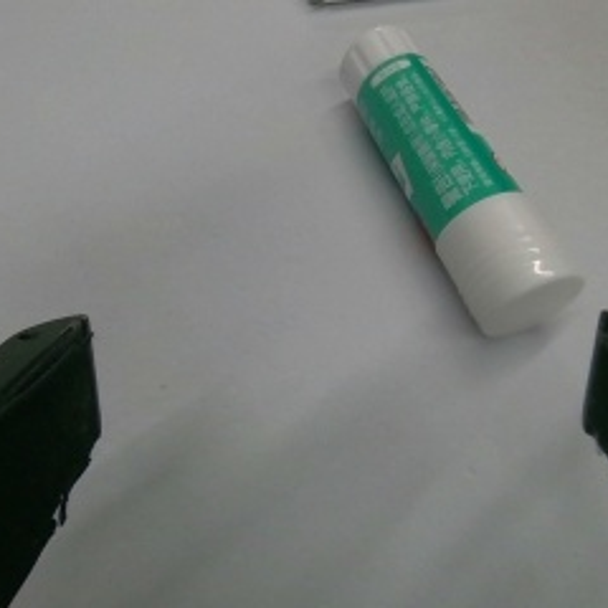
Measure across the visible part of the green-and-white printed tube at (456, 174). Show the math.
Real span ≈ 2.3 cm
Edge pixels: (411, 206), (490, 152)
Span in the image = √((490 - 411)² + (206 - 152)²) = 96 px
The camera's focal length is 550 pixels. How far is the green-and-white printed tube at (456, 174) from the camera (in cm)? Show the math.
Distance from the camera = focal length × real span / span in the image = 550 × 2.3 / 96 = 13.2 cm
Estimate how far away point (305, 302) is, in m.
0.14
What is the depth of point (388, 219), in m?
0.16
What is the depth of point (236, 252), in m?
0.15
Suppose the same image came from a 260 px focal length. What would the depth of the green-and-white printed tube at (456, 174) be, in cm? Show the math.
Distance from the camera = focal length × real span / span in the image = 260 × 2.3 / 96 = 6.2 cm
